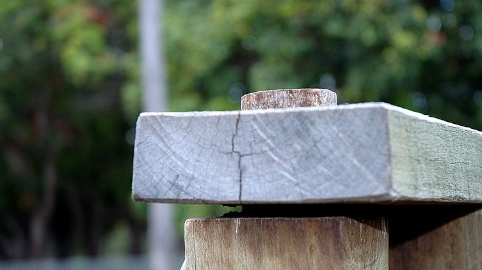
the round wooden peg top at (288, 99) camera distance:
608 mm.
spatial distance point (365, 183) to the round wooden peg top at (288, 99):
109 mm.
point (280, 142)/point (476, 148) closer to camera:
Point (280, 142).
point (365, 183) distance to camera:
521 mm.
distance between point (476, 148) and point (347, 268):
137 mm.
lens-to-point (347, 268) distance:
566 mm.
